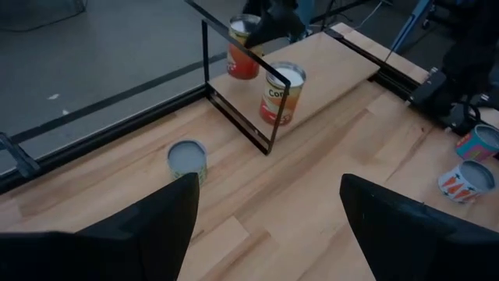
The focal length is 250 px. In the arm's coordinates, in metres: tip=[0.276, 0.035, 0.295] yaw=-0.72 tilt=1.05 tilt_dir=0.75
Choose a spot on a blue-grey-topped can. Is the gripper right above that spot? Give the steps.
Blue-grey-topped can: pixel (185, 157)
Going straight down, the gripper lands: below the image
Gap right in the image ~ -0.076 m
Gap up in the image ~ 0.191 m
Image right, in the arm's axes = (cos(yaw), sin(yaw)) = (cos(-0.72), sin(-0.72)) = (0.752, -0.659)
Image up, in the arm's axes = (-sin(yaw), cos(yaw)) = (0.659, 0.752)
Move = gap right * image right + gap up * image up = -0.076 * (0.752, -0.659) + 0.191 * (0.659, 0.752) = (0.069, 0.194) m
Goal = tip + move = (0.276, 0.035) + (0.069, 0.194) = (0.345, 0.229) m
Length of the move = sqrt(0.069**2 + 0.194**2) = 0.206 m
Lined up (within 0.02 m)? 0.206 >= 0.02, so no
